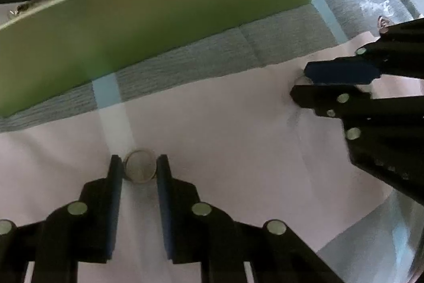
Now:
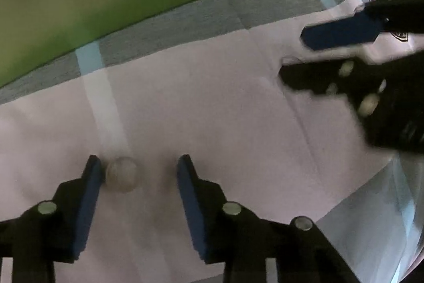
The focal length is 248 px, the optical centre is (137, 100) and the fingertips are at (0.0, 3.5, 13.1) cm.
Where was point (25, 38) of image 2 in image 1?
[43, 70]
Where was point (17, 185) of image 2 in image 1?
[29, 209]
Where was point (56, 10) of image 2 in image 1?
[74, 46]
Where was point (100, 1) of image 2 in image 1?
[122, 37]
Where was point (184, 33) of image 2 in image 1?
[201, 68]
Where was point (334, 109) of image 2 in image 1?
[339, 147]
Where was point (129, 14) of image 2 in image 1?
[148, 48]
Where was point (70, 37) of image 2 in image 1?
[87, 69]
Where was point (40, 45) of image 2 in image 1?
[57, 76]
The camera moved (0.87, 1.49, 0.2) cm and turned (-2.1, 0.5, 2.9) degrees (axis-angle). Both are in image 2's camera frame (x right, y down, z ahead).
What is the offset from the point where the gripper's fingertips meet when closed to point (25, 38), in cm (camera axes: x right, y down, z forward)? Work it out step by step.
Same point in image 1: (43, 70)
Lens distortion: too large to triangulate
Depth ≈ 12.1 cm
Right of the camera ≈ -6.1 cm
Down from the camera ≈ -3.3 cm
Offset = (right, down, depth) − fingertips = (-6.1, -3.3, 12.1) − (0.0, 3.5, 13.1) = (-6.1, -6.8, -1.0) cm
Between the fingers? no
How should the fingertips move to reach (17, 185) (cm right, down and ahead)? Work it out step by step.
Same point in image 1: (29, 209)
Lens distortion: too large to triangulate
Depth ≈ 12.4 cm
Right of the camera ≈ -6.9 cm
Down from the camera ≈ 4.9 cm
Offset = (right, down, depth) − fingertips = (-6.9, 4.9, 12.4) − (0.0, 3.5, 13.1) = (-6.9, 1.4, -0.7) cm
Between the fingers? no
